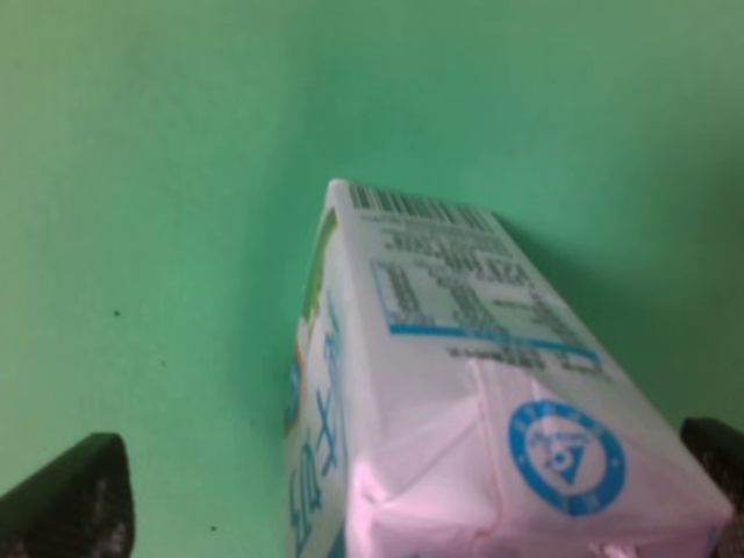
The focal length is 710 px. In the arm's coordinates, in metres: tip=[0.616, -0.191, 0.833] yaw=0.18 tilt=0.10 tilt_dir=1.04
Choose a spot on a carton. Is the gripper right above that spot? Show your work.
Carton: at (465, 395)
Going straight down, the gripper lands at: (358, 315)
Error right in the picture ≈ 0.006 m
Error up in the picture ≈ 0.026 m (measured parallel to the ground, though from here the point appears below the landing spot)
Picture right, in the arm's axes = (cos(yaw), sin(yaw)) = (cos(0.18), sin(0.18)) = (0.984, 0.179)
Picture up, in the arm's axes = (-sin(yaw), cos(yaw)) = (-0.179, 0.984)
Move = error right × picture right + error up × picture up = 0.006 × (0.984, 0.179) + 0.026 × (-0.179, 0.984) = (0.001, 0.027) m
Target = tip + move = (0.616, -0.191) + (0.001, 0.027) = (0.617, -0.164) m
Distance to move = √(0.001² + 0.027²) = 0.027 m
Lined up (within 0.02 m)? 0.027 ≥ 0.02, so no
